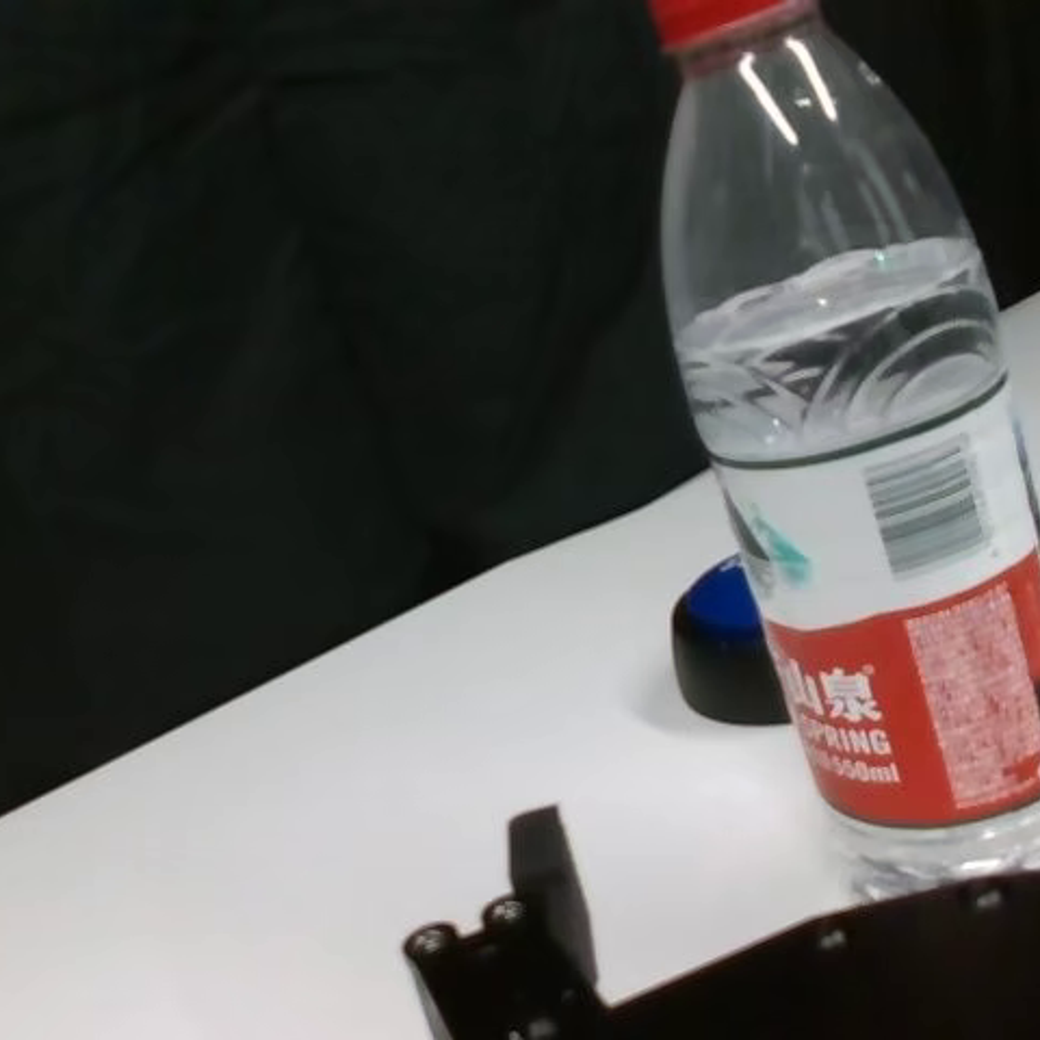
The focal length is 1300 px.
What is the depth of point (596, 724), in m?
0.47
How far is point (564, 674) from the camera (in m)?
0.51
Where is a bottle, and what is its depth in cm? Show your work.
Pixel: (830, 302)
Opposite edges: (714, 463), (1009, 402)
Span in pixels = sqrt((1009 - 714)**2 + (463 - 402)**2) = 301 px
Actual span ~ 5.9 cm
Depth = focal length * actual span / span in pixels = 1300 * 5.9 / 301 = 25.5 cm
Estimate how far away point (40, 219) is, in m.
0.52
